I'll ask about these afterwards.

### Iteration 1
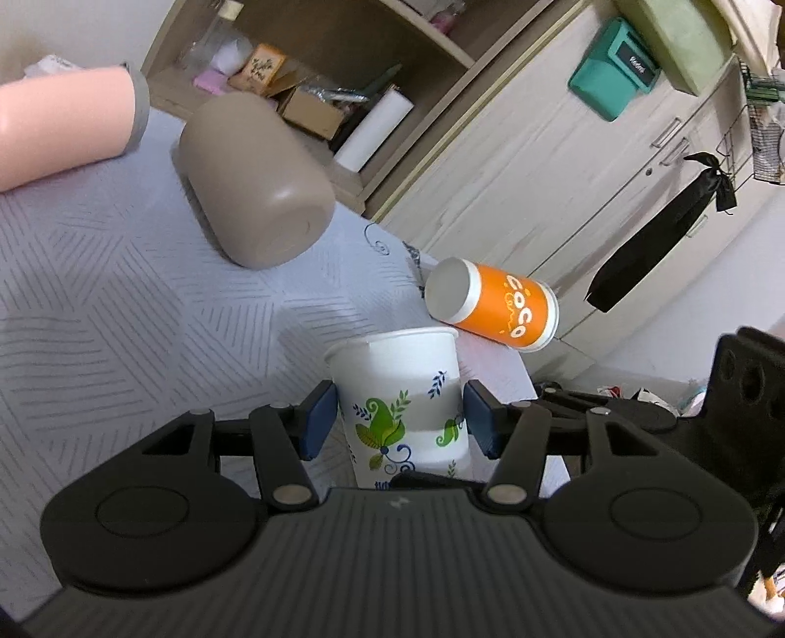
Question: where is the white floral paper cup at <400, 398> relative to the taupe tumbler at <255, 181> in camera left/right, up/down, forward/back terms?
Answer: Right 7.3 cm, then down 9.6 cm, then back 3.9 cm


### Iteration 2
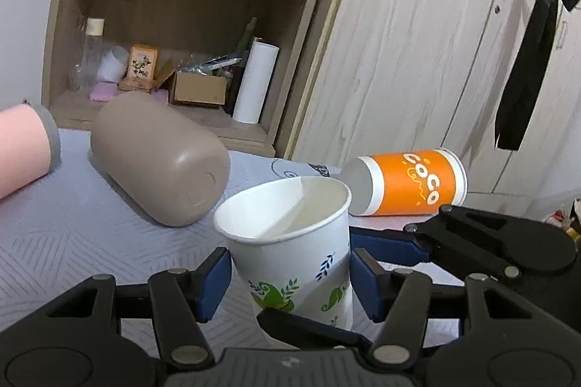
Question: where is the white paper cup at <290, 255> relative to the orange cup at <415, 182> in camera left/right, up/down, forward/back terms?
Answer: Left 12.7 cm, then down 2.0 cm, then back 20.6 cm

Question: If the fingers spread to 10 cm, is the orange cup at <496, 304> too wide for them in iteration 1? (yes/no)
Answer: No

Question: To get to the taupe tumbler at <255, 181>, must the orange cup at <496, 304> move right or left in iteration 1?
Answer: Left

